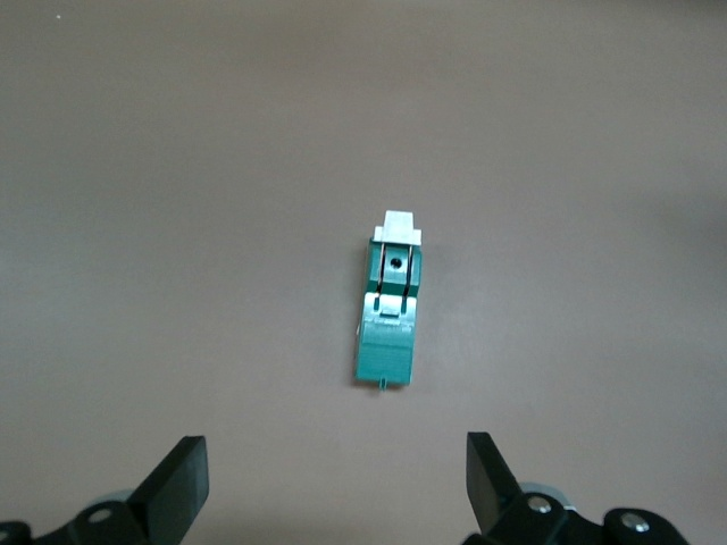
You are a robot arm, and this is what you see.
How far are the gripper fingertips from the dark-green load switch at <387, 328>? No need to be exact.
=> Close to 18 centimetres.
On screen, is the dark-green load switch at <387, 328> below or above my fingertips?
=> In the picture, the dark-green load switch at <387, 328> is above the fingertips.
